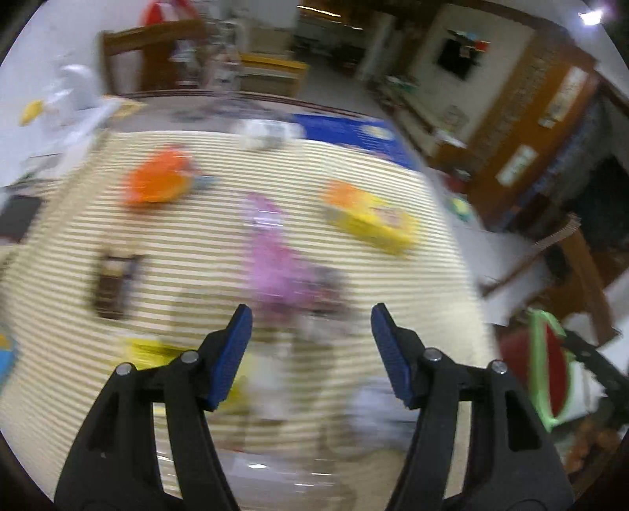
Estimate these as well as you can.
What is the distance between the camera and the yellow box @ (370,220) in cm?
Around 30.2 cm.
Looking at this photo, would you say pixel (421,253) is nearer to the camera than pixel (454,117)?
Yes.
how far away is the purple wrapper @ (271,260) from the camera in this shot
(Unit: cm)
Its depth is about 22.7 cm.
Distance from camera: which is greater, pixel (225,373) or pixel (317,228)?
Looks like pixel (317,228).
Estimate how far from the lens pixel (412,69) is. (Unit: cm)
I'd estimate 285.2 cm.
Could you estimate how far pixel (454,66) is from the camera in cm?
Around 201.6 cm.
